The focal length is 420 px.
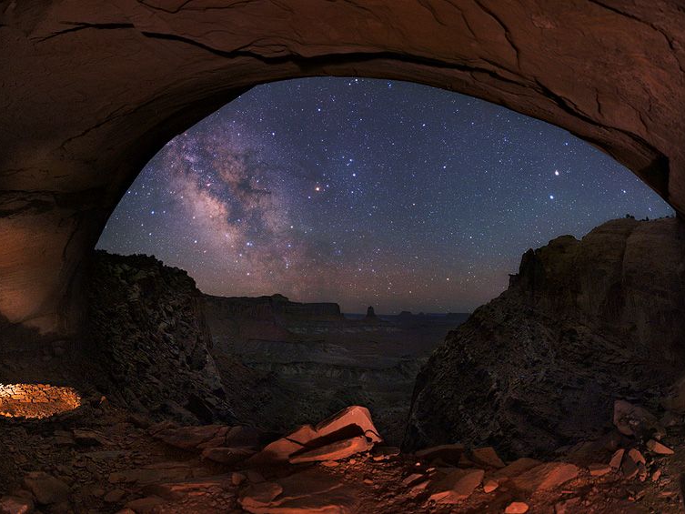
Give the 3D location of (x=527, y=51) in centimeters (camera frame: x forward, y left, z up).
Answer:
(331, -151, 167)

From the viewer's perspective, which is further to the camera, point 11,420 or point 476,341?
point 476,341

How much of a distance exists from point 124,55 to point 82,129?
1403 mm

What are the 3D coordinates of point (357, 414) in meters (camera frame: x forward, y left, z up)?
(4.80, -0.19, -1.79)

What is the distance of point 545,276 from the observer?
1133 centimetres

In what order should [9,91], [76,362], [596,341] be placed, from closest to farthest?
[9,91], [76,362], [596,341]

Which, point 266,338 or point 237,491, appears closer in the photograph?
point 237,491

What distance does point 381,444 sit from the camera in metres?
4.72

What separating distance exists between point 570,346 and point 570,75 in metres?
8.49

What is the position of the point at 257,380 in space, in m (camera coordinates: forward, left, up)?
(19.51, 3.76, -5.62)

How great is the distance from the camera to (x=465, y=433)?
1052 centimetres

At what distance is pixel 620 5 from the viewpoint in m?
2.46

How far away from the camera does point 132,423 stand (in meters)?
5.90

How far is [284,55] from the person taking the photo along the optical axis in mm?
4603

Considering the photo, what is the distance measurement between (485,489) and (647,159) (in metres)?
3.36

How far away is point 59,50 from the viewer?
405 cm

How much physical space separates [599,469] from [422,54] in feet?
13.7

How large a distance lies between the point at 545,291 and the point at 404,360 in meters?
27.4

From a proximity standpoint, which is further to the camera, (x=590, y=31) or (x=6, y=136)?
(x=6, y=136)

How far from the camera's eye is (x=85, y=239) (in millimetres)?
7321

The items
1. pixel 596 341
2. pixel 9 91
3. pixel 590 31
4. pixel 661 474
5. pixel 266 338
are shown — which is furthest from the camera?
pixel 266 338

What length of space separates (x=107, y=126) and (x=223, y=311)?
45402mm

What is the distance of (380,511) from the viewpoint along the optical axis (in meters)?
3.47
